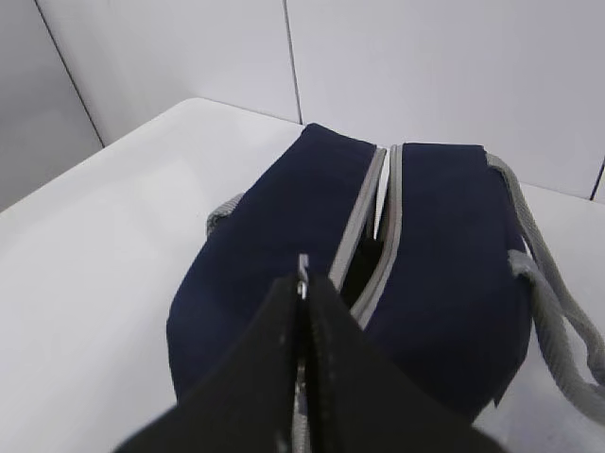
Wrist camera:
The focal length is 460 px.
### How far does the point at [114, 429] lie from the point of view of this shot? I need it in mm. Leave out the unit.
391

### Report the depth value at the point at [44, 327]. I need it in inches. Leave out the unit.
19.1

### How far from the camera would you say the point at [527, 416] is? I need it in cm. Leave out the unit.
36.4

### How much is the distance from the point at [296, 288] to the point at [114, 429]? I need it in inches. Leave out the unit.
14.3

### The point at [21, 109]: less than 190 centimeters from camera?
yes

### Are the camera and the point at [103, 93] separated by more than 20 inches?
yes

